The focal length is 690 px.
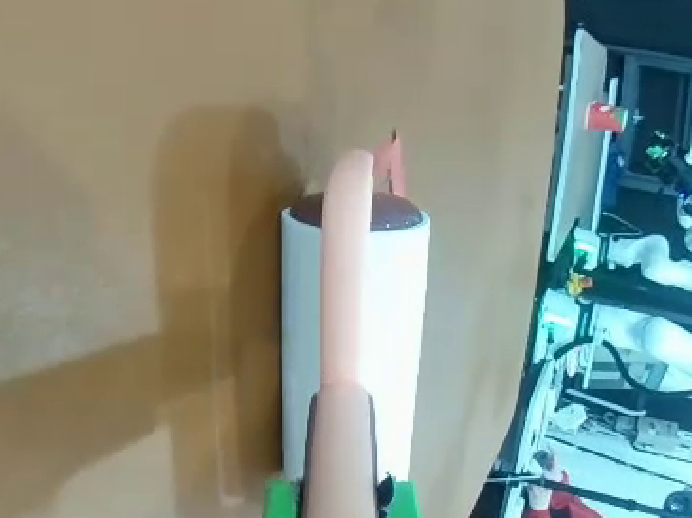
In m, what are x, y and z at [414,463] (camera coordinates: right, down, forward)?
(0.043, 0.128, 0.417)

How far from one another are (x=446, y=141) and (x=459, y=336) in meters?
0.167

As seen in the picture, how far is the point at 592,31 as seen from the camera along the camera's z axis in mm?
4226

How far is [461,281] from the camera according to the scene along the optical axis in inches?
18.01

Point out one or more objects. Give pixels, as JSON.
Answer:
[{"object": "roller", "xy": [355, 319]}]

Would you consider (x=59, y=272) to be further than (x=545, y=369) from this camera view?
No

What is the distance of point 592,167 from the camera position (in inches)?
90.10

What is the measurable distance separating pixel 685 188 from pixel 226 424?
1.877 meters

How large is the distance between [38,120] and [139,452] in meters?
0.085

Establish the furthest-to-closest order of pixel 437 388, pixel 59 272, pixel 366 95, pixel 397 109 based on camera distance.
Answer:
pixel 437 388
pixel 397 109
pixel 366 95
pixel 59 272

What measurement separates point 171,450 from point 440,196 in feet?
0.788

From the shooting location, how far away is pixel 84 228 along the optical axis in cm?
13.2

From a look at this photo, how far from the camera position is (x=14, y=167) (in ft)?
0.371

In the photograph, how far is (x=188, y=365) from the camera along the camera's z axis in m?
0.175

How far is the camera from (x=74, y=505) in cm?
13.8

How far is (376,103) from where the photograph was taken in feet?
0.866

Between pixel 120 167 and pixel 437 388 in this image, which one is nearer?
pixel 120 167

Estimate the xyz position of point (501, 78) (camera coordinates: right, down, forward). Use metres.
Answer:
(0.112, -0.132, 0.478)
